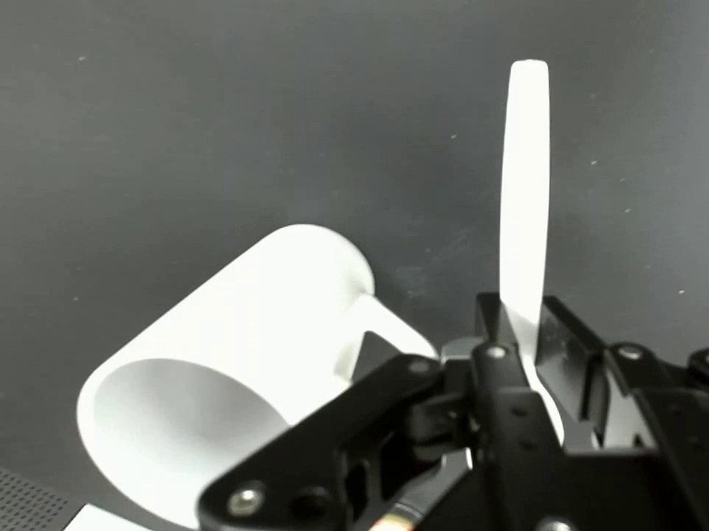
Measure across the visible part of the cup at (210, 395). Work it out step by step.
Actual size ≈ 14.7 cm
Edges: (101, 473), (372, 280)
Apparent size = √((372 − 101)² + (473 − 280)²) = 333 px
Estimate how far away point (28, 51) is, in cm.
26.6
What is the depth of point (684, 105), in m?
0.24
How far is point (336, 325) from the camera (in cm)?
22.6
